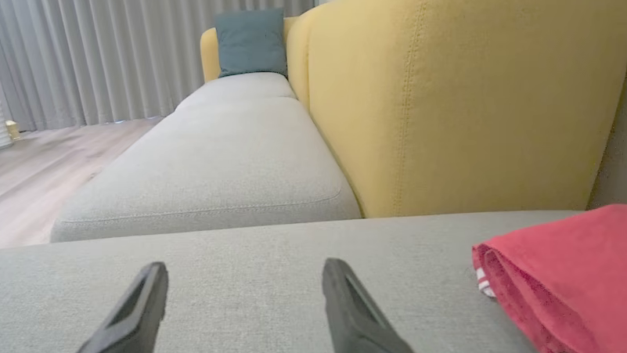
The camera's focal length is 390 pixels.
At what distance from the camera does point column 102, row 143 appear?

2.77 m

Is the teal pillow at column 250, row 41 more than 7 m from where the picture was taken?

No

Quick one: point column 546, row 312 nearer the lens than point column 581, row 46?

Yes

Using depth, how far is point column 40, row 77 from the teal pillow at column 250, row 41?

2.28 m

